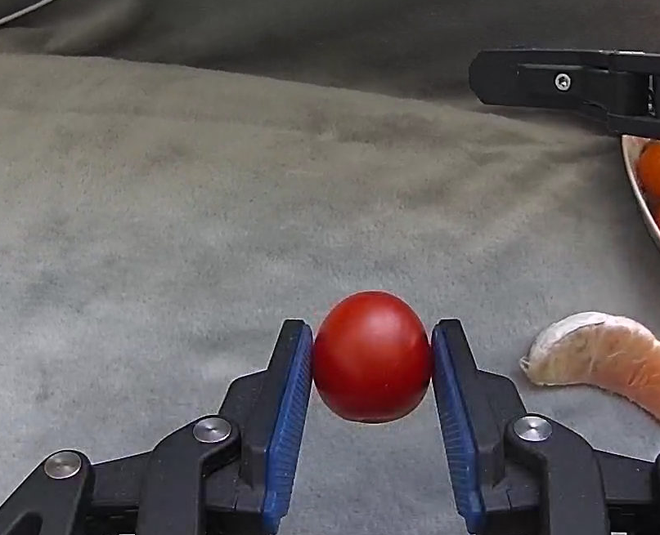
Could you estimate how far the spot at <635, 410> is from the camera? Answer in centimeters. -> Approximately 22.6cm
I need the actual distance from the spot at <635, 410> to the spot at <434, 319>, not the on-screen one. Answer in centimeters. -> Approximately 12.6cm
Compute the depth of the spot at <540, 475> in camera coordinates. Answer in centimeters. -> Approximately 7.1cm
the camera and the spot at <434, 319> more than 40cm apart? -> No
